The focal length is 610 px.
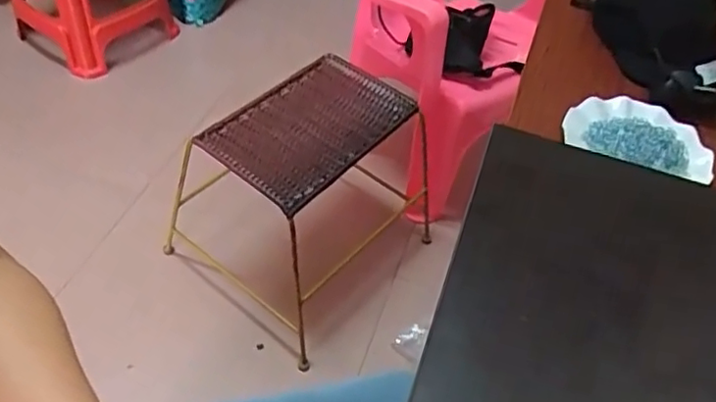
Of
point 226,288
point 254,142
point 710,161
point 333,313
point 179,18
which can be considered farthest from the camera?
point 179,18

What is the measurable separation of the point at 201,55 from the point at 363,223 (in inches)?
27.37

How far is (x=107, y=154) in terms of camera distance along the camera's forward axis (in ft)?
5.818

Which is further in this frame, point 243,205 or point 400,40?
point 243,205

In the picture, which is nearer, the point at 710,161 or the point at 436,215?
the point at 710,161

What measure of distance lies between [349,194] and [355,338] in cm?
30.7

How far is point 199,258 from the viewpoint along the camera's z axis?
1.179 m

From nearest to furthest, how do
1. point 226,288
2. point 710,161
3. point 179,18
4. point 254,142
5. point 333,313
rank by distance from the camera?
point 710,161 → point 254,142 → point 226,288 → point 333,313 → point 179,18

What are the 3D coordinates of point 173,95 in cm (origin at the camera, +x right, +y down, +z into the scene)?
(-51.0, -29.1, 169.4)

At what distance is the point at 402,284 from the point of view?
1286 millimetres

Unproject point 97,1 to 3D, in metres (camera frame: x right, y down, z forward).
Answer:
(-0.732, -0.561, 1.726)

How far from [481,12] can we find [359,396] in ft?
3.008

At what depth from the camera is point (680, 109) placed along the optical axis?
2.717 feet

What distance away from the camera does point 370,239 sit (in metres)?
1.289

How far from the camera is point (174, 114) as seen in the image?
5.577ft

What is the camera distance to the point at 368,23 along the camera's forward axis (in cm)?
121.1

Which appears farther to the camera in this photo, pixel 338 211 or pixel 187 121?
pixel 187 121

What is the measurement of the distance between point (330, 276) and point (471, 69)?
1.699 ft

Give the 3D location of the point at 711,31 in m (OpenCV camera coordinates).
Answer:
(0.524, -0.250, 0.909)

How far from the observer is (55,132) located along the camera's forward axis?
1.773 m

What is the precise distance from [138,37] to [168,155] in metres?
0.331

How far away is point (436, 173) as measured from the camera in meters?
1.325

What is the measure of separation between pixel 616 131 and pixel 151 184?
131.7 cm
